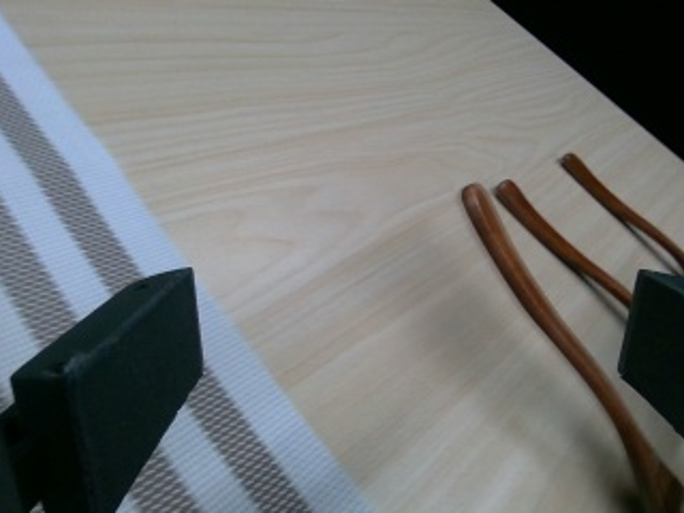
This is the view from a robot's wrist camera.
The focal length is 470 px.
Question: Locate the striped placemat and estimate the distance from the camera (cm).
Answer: <13, 182>, 16.0 centimetres

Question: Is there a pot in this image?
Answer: no

